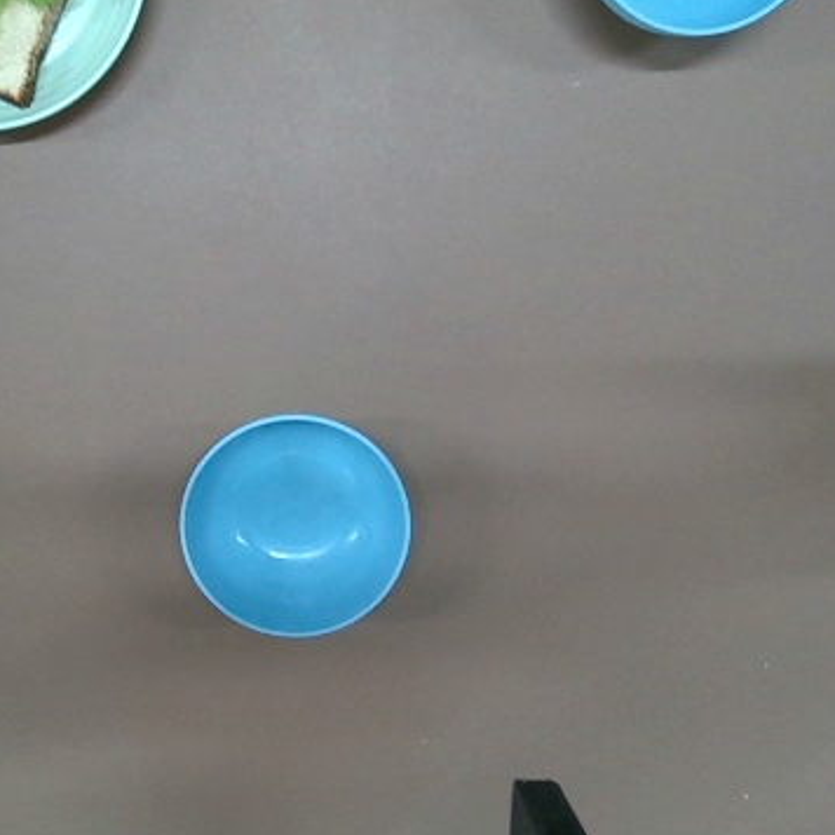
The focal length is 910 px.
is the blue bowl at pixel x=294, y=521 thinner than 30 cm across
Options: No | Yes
Yes
